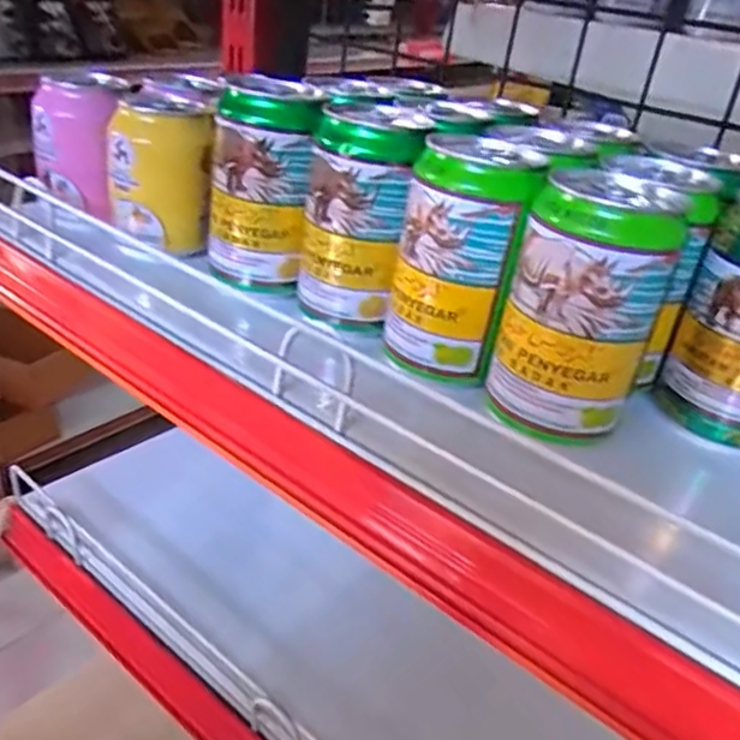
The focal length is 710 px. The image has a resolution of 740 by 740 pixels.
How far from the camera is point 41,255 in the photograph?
1.415 feet

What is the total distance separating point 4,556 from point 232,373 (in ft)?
3.898

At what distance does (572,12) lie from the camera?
0.516m

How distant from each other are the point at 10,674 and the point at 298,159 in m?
1.150

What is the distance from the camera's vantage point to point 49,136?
457 mm

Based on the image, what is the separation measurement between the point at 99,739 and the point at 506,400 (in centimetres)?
67.8

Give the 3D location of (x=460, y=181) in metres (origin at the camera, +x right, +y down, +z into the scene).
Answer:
(0.041, -0.084, 0.318)

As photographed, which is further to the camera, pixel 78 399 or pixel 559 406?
pixel 78 399

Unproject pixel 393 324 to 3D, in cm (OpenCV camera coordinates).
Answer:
(1.2, -2.3, 36.3)

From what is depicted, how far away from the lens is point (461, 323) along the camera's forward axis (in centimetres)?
34.2

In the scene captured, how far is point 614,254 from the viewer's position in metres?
0.276

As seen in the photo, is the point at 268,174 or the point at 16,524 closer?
the point at 268,174

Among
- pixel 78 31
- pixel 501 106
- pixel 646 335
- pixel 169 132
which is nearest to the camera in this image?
pixel 646 335

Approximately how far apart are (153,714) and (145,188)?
60.5cm

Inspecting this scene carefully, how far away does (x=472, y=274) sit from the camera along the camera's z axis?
327 mm

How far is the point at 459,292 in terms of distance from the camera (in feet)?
1.090

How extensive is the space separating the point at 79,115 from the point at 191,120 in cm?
7.8

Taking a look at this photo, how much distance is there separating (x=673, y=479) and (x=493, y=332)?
5.15 inches

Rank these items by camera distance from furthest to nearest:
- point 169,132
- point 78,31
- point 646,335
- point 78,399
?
point 78,399 → point 78,31 → point 169,132 → point 646,335

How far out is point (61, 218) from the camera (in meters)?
0.452

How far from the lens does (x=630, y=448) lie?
0.376 metres

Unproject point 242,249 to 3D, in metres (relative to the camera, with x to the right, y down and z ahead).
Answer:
(-0.073, -0.069, 0.407)

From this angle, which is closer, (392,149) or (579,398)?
(579,398)
